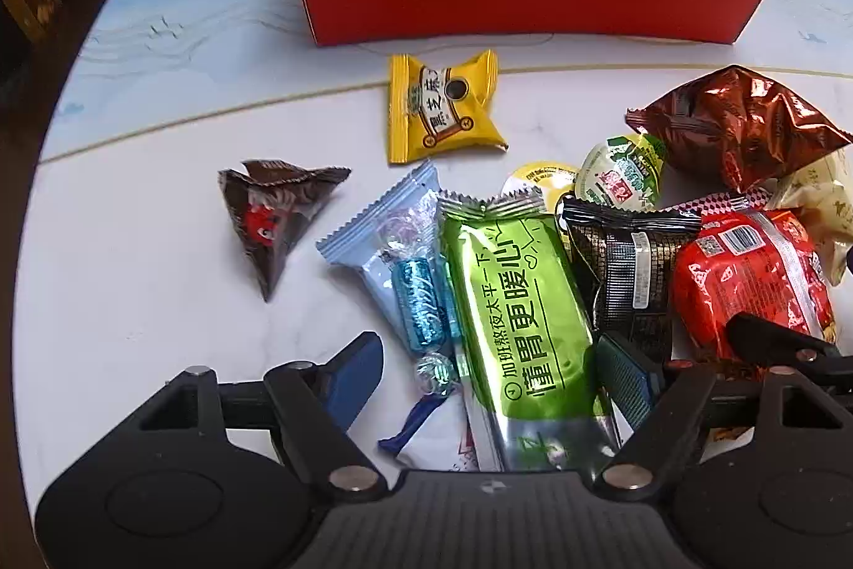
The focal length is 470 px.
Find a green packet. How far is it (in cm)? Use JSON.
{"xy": [539, 411], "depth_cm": 14.3}
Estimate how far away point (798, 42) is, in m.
0.301
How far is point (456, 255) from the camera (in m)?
0.165
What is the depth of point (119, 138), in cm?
21.2
